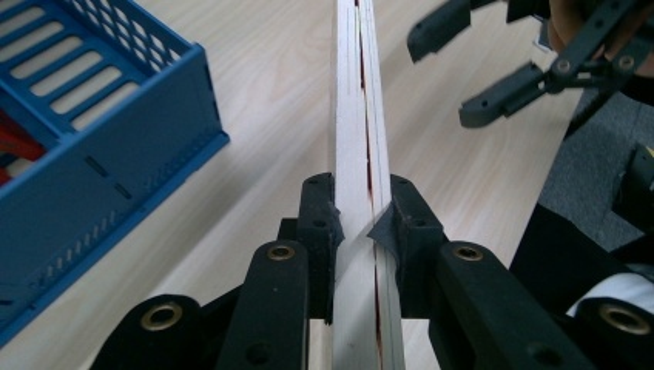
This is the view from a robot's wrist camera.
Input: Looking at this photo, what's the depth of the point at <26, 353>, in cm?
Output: Roughly 20 cm from the viewpoint.
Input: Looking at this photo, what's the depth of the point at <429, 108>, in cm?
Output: Roughly 32 cm from the viewpoint.
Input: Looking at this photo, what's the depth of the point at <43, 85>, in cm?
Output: Roughly 27 cm from the viewpoint.
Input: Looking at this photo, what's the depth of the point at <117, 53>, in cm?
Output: Roughly 28 cm from the viewpoint.
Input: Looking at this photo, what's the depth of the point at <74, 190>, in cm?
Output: Roughly 17 cm from the viewpoint.
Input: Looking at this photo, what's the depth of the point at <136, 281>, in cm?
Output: Roughly 22 cm from the viewpoint.
